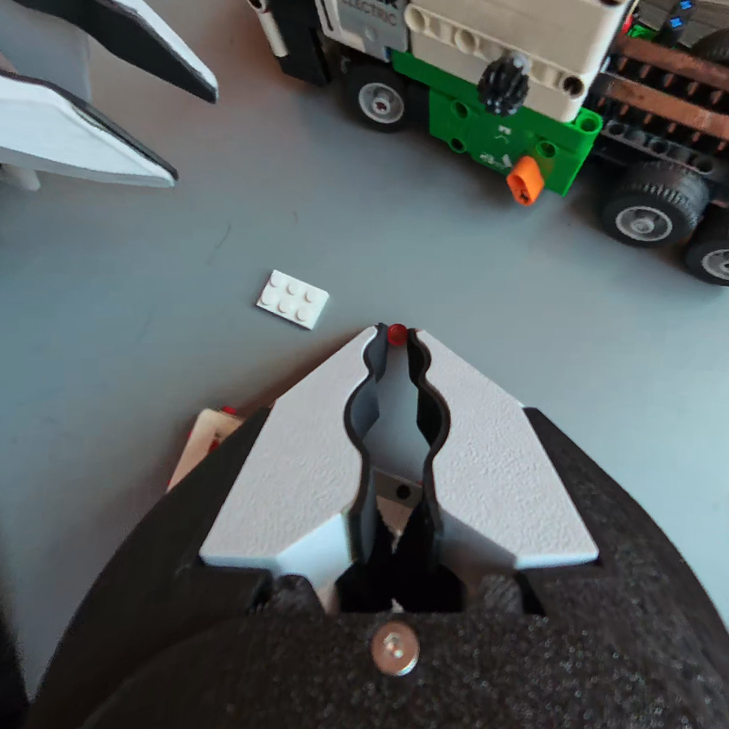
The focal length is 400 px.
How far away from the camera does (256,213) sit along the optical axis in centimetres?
17.5

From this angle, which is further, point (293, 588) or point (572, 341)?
point (572, 341)

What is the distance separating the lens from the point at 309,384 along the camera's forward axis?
0.10 m

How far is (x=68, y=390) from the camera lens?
17.4cm

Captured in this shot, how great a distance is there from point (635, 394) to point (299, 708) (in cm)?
14.3

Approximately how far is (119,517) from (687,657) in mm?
177

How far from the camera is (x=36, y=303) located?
18.4 cm

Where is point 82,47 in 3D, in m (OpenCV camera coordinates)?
(-0.085, -0.096, 0.134)

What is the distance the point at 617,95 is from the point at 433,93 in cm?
6.0

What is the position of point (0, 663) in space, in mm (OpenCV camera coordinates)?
(-130, 109, 156)

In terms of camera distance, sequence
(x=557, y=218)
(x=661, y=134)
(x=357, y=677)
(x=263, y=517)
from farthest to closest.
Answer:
(x=557, y=218), (x=661, y=134), (x=263, y=517), (x=357, y=677)

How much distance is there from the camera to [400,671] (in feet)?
0.16

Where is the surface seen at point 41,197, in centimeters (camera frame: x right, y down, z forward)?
(-14.0, -7.3, 19.3)

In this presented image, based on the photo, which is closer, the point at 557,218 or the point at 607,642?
the point at 607,642

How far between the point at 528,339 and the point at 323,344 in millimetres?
80

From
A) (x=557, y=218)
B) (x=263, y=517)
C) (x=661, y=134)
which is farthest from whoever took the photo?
(x=557, y=218)

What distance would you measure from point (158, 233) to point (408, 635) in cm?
18.3

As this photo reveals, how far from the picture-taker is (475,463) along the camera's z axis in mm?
78

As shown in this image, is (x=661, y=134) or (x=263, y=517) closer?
(x=263, y=517)

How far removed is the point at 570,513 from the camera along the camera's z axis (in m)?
0.07

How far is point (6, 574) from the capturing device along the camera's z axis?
0.16 meters

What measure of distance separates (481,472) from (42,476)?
17.6cm

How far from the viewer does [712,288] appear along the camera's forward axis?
0.14m
